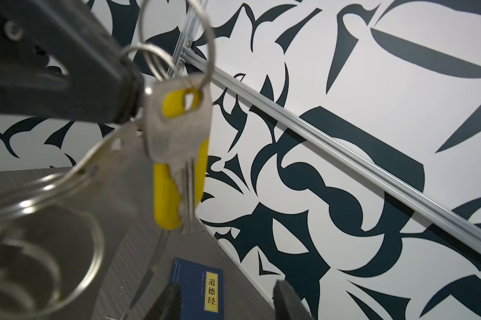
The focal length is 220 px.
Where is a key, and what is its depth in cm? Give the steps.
Position in the image: (177, 202)
Edges: (165, 228), (180, 77)
Apparent size = √((180 - 165)² + (228 - 77)²) = 152 px
True size ≈ 4.5 cm
Distance from the camera = focal length × true size / apparent size = 220 × 4.5 / 152 = 6.5 cm
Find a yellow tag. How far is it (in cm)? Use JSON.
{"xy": [211, 277], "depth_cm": 53.5}
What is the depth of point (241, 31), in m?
0.616
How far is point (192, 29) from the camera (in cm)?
70.5
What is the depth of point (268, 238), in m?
0.612
